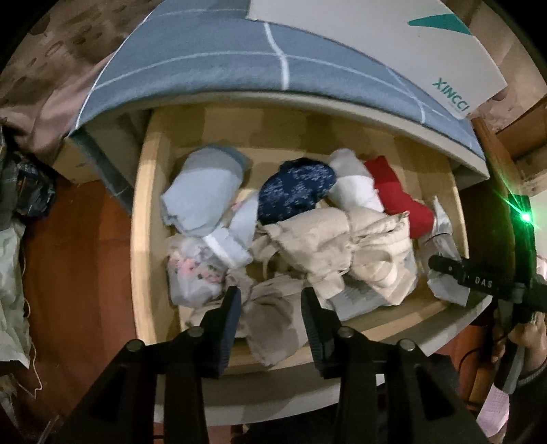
How far away from the viewer does the surface at column 286, row 142 sit?
[A] 420 millimeters
[B] 255 millimeters
[C] 155 millimeters
[D] 94 millimeters
Answer:
B
Camera-to-surface at column 261, row 199 range?
[A] 434 millimeters
[B] 202 millimeters
Answer:
B
Work out how far the surface at column 438, row 263 is from the surface at column 290, row 87.
[A] 241 millimeters
[B] 514 millimeters
[C] 113 millimeters
Answer:
A
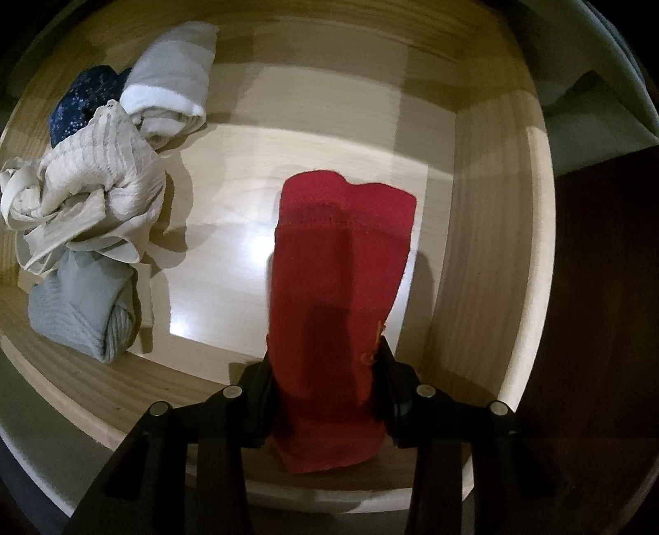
How far away from the viewer does the surface at column 182, row 230 sit?
[A] 338 millimeters
[B] 546 millimeters
[C] 209 millimeters
[D] 129 millimeters
Answer:
D
Camera-to-surface at column 538, row 289 range?
[A] 144 millimeters
[B] 17 millimeters
[C] 35 millimeters
[D] 71 millimeters
Answer:
D
Work out how far the surface at column 236, row 137 is from the surface at column 538, row 289.
[A] 261 millimeters
[B] 173 millimeters
Answer:
B
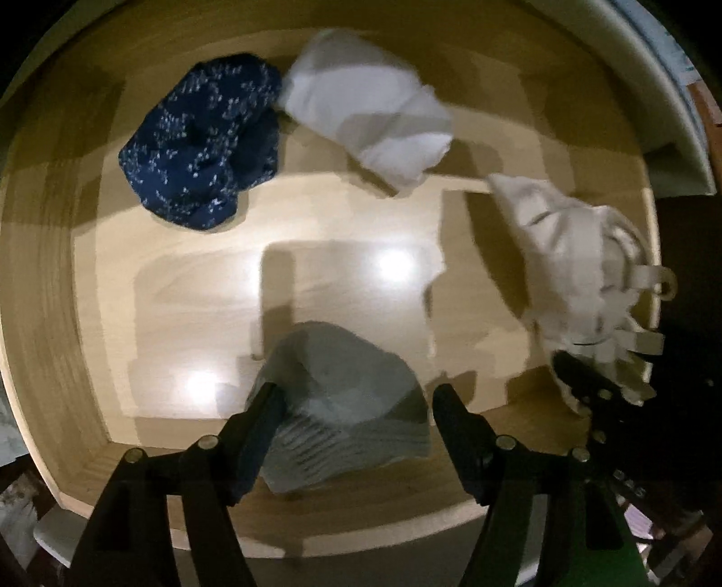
How far away from the viewer does the surface at column 529, row 376 sit?
[A] 379 millimeters
[B] 88 millimeters
[C] 786 millimeters
[D] 183 millimeters
Answer:
D
Camera-to-surface at column 530, row 343 range?
[A] 121 millimeters
[B] 179 millimeters
[C] 55 millimeters
[D] 81 millimeters
Answer:
B
Work out how far the surface at column 346, row 159 is from the surface at column 486, row 101.
[A] 127 millimeters
[B] 256 millimeters
[C] 181 millimeters
Answer:
A
